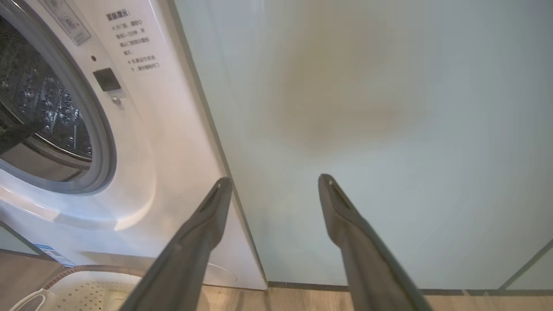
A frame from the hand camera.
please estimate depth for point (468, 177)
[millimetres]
216
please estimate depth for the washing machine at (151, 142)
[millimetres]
237
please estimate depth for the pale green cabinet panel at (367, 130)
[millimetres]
198
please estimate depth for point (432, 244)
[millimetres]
294
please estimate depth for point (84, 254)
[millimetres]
474
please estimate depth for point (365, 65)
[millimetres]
164
